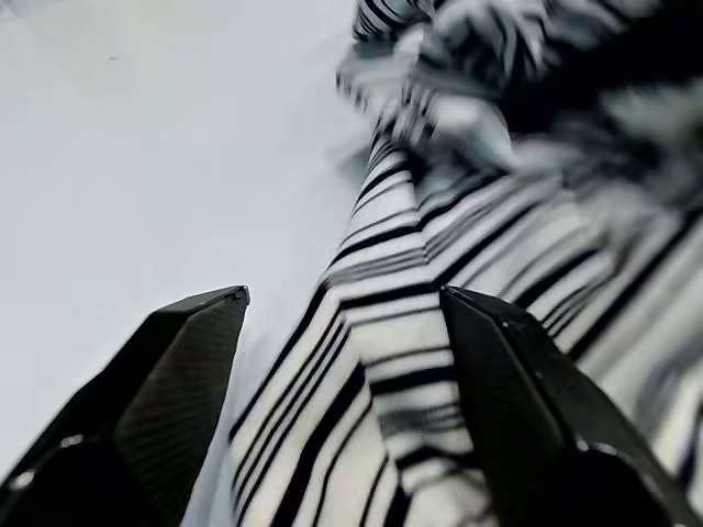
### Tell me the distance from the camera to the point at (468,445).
Estimated at 7.6 cm.

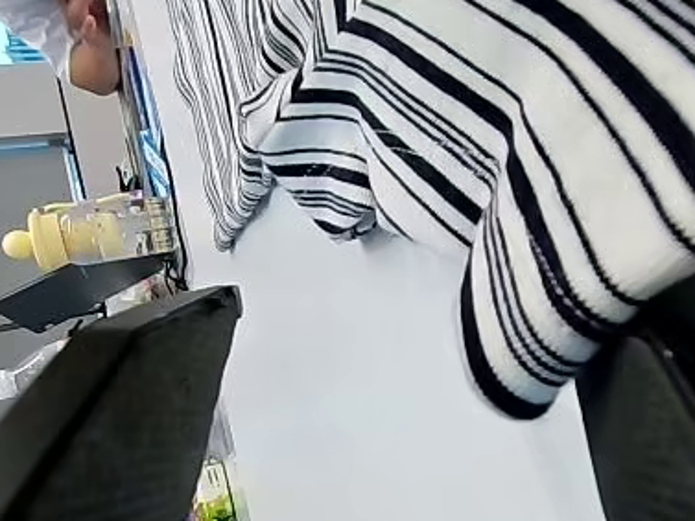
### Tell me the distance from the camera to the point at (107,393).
Estimated at 6.5 cm.

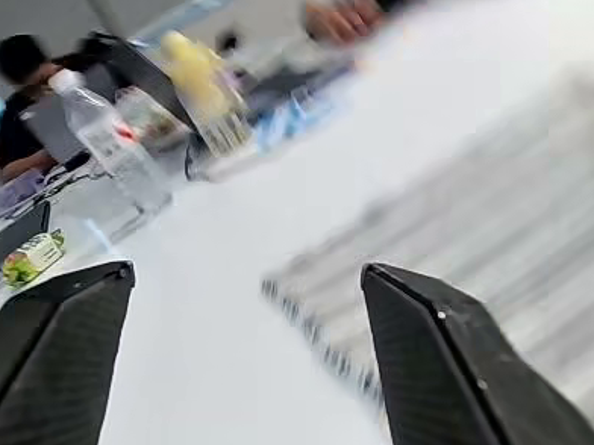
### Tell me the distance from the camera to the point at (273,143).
Estimated at 76.1 cm.

